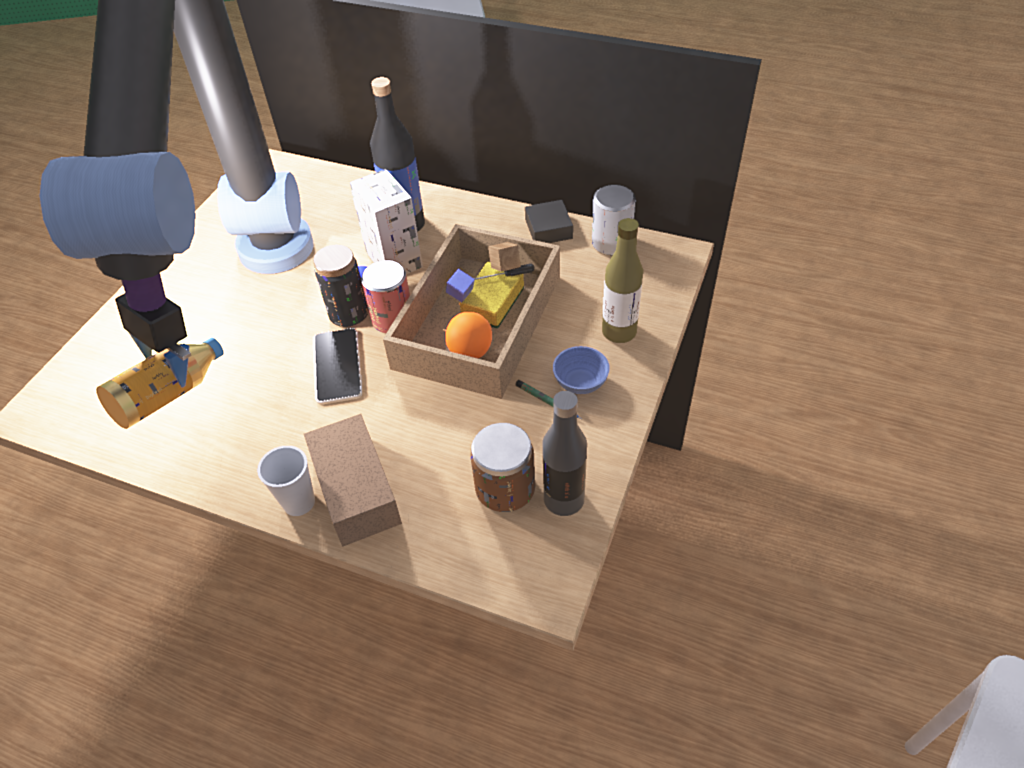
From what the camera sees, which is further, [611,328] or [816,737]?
[816,737]

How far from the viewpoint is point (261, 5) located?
162.1 centimetres

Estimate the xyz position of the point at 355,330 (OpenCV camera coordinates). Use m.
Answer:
(-0.272, -0.093, 1.420)

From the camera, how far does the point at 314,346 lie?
1.40 metres

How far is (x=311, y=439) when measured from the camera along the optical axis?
1.20 meters

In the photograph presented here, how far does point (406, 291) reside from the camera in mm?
1373

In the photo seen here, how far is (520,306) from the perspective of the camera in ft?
4.75

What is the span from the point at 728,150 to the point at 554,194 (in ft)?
1.24

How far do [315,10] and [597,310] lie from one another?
2.655 feet

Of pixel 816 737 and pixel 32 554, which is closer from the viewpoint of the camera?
pixel 816 737

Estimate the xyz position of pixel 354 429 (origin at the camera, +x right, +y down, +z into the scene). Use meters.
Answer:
(-0.233, 0.067, 1.212)

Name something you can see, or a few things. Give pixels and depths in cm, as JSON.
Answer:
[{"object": "box", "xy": [352, 480], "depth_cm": 115.4}]

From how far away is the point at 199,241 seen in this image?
160.3 cm

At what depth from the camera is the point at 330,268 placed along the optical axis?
133.7 cm

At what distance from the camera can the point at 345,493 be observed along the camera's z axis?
1.14 m

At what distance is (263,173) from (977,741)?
4.855 feet

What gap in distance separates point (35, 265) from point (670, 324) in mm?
2363

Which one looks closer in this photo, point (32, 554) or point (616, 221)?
point (616, 221)
